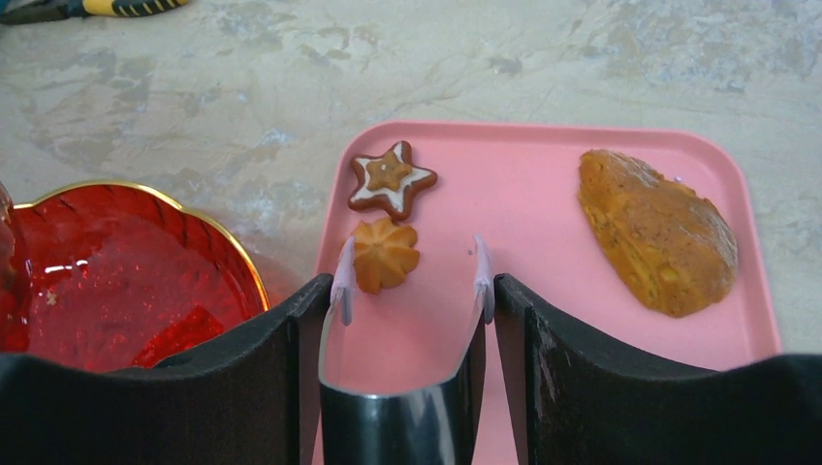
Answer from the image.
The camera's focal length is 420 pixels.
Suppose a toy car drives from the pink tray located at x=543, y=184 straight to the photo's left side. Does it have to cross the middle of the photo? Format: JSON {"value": "yes"}
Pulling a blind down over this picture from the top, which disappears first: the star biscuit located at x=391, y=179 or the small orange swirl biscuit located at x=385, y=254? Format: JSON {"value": "the star biscuit"}
